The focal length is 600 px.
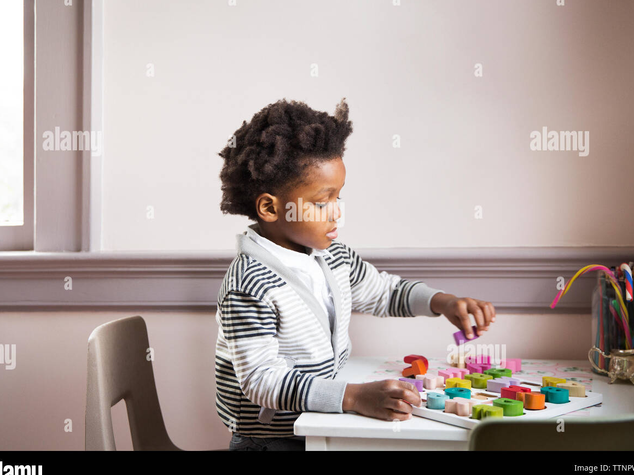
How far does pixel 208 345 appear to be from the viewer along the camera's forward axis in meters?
1.51

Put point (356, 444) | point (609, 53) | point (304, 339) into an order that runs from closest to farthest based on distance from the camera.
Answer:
point (356, 444) < point (304, 339) < point (609, 53)

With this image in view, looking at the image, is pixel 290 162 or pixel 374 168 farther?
pixel 374 168

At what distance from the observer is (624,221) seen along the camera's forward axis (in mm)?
1399

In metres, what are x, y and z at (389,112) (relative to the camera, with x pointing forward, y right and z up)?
(1.46, 0.18, 0.30)

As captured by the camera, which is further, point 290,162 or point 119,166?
point 119,166

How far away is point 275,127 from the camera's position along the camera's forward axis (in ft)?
3.71

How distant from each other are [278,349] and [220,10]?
89 cm

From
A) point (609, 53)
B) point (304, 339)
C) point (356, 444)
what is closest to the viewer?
point (356, 444)

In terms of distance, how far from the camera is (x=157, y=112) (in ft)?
4.99

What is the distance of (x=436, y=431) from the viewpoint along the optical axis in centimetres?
86

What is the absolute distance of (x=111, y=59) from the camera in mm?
1529

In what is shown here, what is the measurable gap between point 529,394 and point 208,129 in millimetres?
983

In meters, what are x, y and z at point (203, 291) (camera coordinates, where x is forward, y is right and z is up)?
(1.49, -0.28, -0.13)

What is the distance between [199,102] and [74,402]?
0.84 metres

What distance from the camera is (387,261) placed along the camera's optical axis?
4.71 ft

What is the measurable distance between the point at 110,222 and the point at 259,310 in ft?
2.17

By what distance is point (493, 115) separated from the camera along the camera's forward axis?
4.70 feet

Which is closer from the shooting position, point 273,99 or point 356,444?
point 356,444

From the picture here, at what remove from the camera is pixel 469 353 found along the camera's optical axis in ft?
4.66

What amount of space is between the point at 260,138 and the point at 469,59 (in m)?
0.60

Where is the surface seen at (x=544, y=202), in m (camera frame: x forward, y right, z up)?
(1.42, 0.54, 0.08)

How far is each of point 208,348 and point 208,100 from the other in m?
0.63
